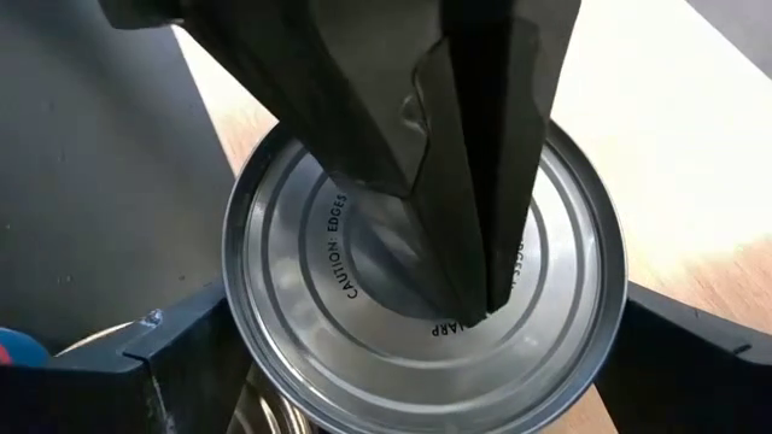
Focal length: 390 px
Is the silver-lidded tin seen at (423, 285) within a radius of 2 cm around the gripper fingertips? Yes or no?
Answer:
No
